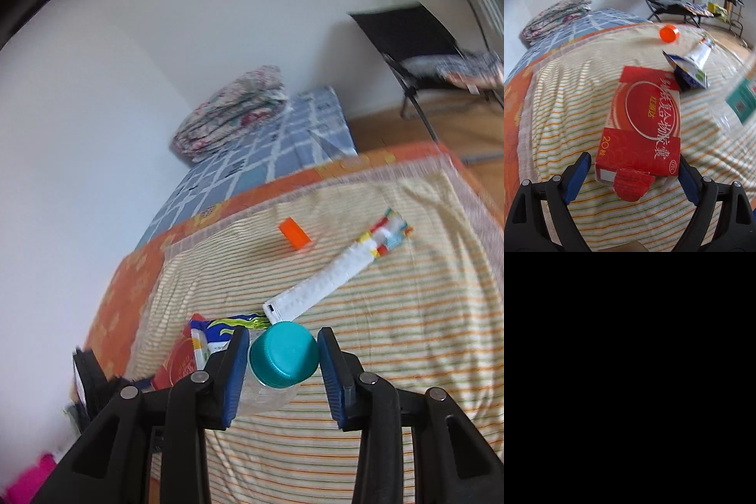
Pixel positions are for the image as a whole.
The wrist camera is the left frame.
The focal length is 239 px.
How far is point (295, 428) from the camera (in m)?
0.198
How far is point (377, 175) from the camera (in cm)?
35.9
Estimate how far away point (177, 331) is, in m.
0.365
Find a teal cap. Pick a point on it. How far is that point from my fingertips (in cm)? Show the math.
Where the fingertips would meet: pixel (282, 335), depth ≈ 12.9 cm
Teal cap: pixel (283, 355), depth ≈ 10.5 cm
Ahead = object depth − fingertip depth = 10.5 − 12.9 = -2.4 cm
Right of the fingertips ≈ 0.0 cm
Down from the fingertips ≈ 0.3 cm
Distance = √(ahead² + right² + down²) = √((-2.4)² + 0.0² + 0.3²) = 2.4 cm
